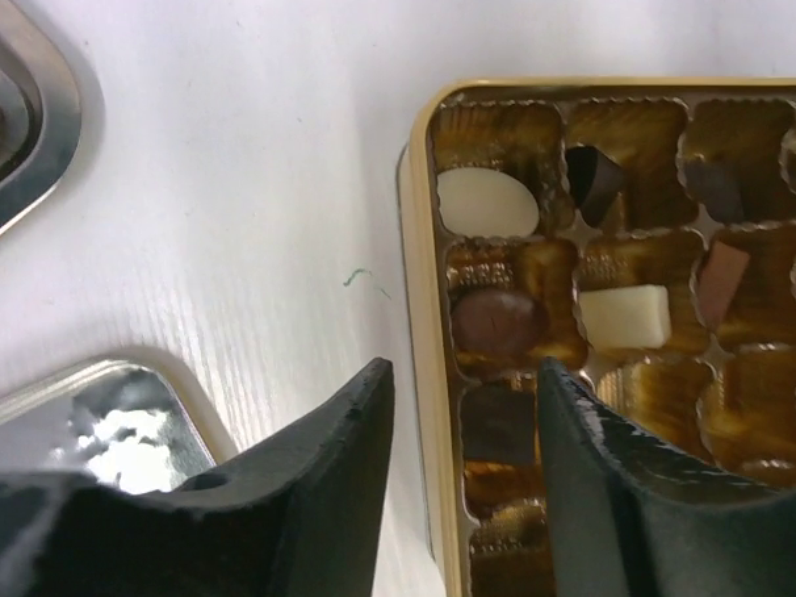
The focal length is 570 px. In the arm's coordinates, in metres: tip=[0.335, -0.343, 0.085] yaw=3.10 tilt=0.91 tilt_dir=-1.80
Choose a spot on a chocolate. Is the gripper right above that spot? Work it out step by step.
Chocolate: pixel (498, 320)
Going straight down, the gripper lands at: (450, 363)
Gap right in the picture ≈ 0.020 m
Gap up in the picture ≈ 0.012 m
Picture right, in the arm's axes = (cos(yaw), sin(yaw)) = (cos(3.10), sin(3.10)) = (-0.999, 0.042)
Picture up, in the arm's axes = (-sin(yaw), cos(yaw)) = (-0.042, -0.999)
Move = gap right × picture right + gap up × picture up = 0.020 × (-0.999, 0.042) + 0.012 × (-0.042, -0.999) = (-0.020, -0.011) m
Target = tip + move = (0.335, -0.343) + (-0.020, -0.011) = (0.315, -0.354) m
Length of the move = √((-0.020)² + (-0.011)²) = 0.023 m
Lined up (within 0.02 m)? 0.023 ≥ 0.02, so no
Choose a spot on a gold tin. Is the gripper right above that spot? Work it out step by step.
Gold tin: pixel (788, 395)
Going straight down, the gripper lands at: (450, 363)
Gap right in the picture ≈ 0.127 m
Gap up in the picture ≈ -0.018 m
Picture right, in the arm's axes = (cos(yaw), sin(yaw)) = (cos(3.10), sin(3.10)) = (-0.999, 0.042)
Picture up, in the arm's axes = (-sin(yaw), cos(yaw)) = (-0.042, -0.999)
Move = gap right × picture right + gap up × picture up = 0.127 × (-0.999, 0.042) + (-0.018) × (-0.042, -0.999) = (-0.126, 0.023) m
Target = tip + move = (0.335, -0.343) + (-0.126, 0.023) = (0.209, -0.320) m
Length of the move = √((-0.126)² + 0.023²) = 0.128 m
Lined up (within 0.02 m)? 0.128 ≥ 0.02, so no
